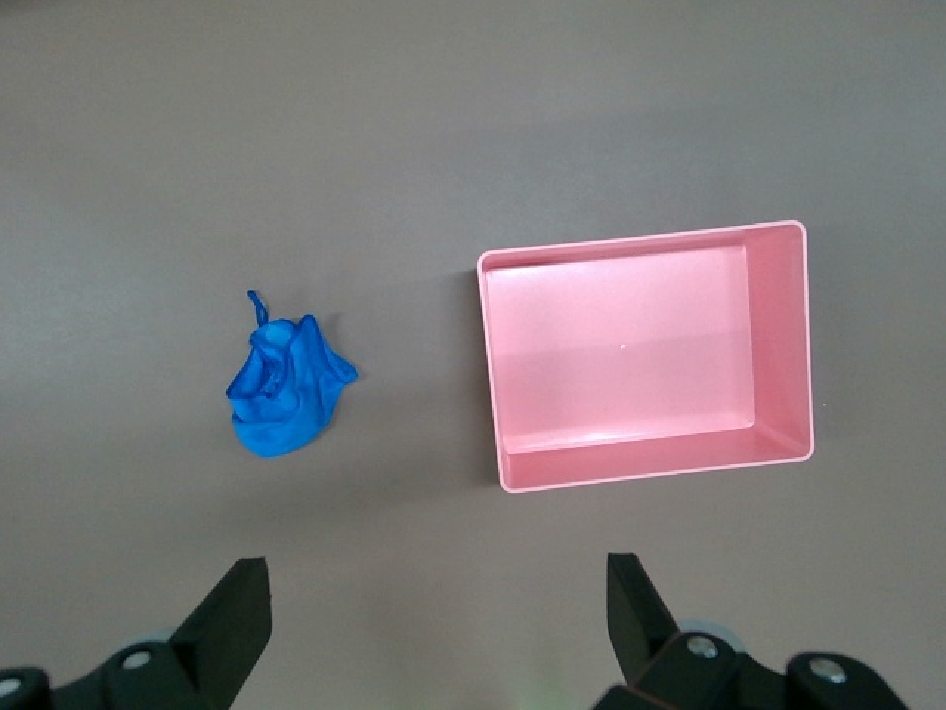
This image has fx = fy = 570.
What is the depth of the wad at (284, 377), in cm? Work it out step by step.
True size ~ 17.1 cm
Edge pixels: (253, 452), (310, 315)
Size in pixels = sqrt((310 - 253)**2 + (452 - 315)**2) = 148 px
Distance from the camera = focal length * true size / size in pixels = 570 * 17.1 / 148 = 65.9 cm
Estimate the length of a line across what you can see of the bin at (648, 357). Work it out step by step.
True size ~ 33.2 cm
Edge pixels: (490, 373), (809, 341)
Size in pixels = sqrt((809 - 490)**2 + (373 - 341)**2) = 321 px
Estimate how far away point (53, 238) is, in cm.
63.8
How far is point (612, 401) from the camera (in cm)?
66.3
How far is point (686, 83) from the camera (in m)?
0.626
